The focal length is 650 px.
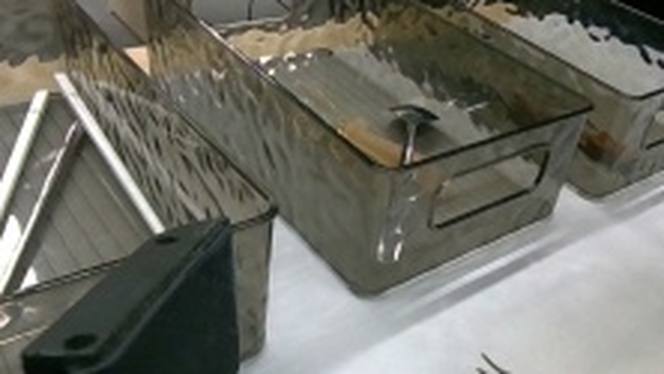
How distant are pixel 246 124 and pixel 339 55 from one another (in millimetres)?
198

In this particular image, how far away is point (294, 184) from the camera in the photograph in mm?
338

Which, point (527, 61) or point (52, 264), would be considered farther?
point (527, 61)

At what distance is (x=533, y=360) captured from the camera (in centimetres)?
29.0

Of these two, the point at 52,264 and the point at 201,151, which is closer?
the point at 201,151

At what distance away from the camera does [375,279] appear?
31.0 cm

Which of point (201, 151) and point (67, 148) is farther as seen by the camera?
point (67, 148)

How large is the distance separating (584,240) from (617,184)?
64 mm

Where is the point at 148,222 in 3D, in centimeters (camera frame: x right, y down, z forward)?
(-8.9, 1.8, 33.8)

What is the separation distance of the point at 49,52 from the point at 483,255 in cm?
29.3

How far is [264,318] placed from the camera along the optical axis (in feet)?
0.908

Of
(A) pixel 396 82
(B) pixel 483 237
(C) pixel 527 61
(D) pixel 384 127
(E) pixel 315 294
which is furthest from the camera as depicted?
(A) pixel 396 82

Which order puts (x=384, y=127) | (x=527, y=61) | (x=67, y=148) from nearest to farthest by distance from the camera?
(x=67, y=148), (x=527, y=61), (x=384, y=127)

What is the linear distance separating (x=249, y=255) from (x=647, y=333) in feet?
0.671

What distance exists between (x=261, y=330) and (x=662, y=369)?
0.619ft

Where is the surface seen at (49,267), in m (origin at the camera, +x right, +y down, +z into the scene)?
(-0.127, 0.037, 0.317)

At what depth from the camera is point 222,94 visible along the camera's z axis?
38.2 cm

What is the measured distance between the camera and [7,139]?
0.401 meters

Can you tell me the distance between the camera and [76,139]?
399 mm

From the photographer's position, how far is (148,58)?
468 millimetres

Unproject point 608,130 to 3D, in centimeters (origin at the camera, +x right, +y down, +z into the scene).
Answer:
(16.9, -3.5, 37.9)

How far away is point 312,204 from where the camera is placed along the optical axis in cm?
32.8

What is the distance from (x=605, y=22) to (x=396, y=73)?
0.192 m
